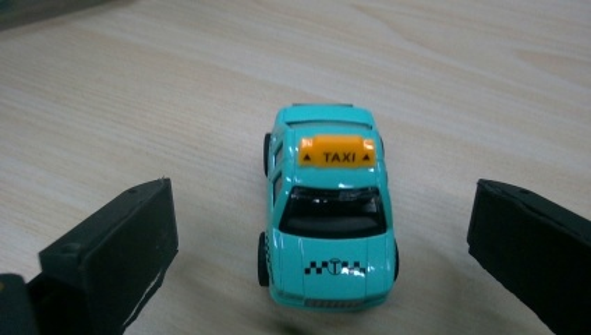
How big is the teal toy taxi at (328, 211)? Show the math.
True size ≈ 6.2 cm
Edge pixels: (328, 105), (328, 309)
Apparent size = 309 - 105 = 204 px
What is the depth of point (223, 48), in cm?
15.1
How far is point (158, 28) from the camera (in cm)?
15.7
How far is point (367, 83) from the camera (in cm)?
14.1
